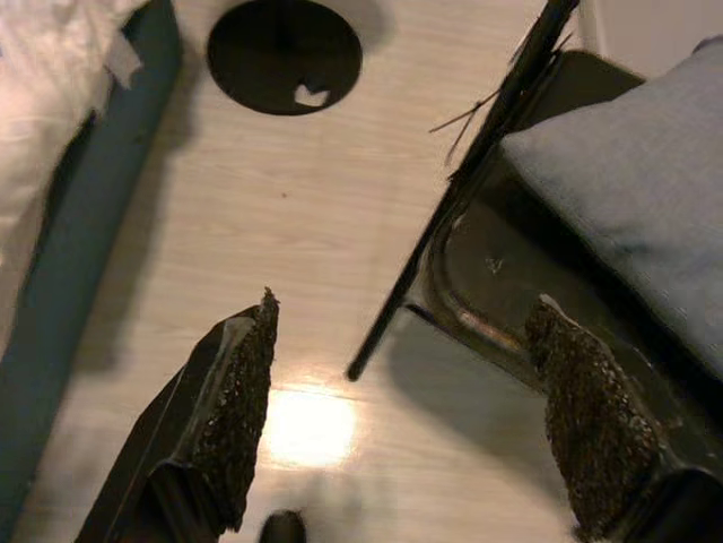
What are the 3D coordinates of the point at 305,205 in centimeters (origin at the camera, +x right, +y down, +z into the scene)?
(-10.2, -11.2, 84.5)

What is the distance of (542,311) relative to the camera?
0.106 m

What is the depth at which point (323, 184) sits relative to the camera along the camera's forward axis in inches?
33.89

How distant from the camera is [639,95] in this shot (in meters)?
0.340

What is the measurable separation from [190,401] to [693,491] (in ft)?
0.254

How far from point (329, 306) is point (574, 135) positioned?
53.5 cm

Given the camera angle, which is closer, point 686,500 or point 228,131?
point 686,500

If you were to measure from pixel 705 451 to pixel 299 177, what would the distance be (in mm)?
835

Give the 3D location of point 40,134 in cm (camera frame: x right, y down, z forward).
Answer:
(-28.8, -11.9, 40.9)

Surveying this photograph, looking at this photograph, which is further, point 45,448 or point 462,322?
point 45,448

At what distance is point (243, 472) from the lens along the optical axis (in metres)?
0.083

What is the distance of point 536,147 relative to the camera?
1.047ft

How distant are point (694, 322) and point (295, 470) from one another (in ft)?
1.849

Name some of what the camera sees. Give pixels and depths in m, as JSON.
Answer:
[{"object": "pillow", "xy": [638, 187], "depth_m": 0.299}]

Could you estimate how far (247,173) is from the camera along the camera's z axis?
85.3 centimetres

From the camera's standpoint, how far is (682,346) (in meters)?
0.310

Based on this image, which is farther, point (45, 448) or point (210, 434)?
point (45, 448)

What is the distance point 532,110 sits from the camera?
45.1 centimetres
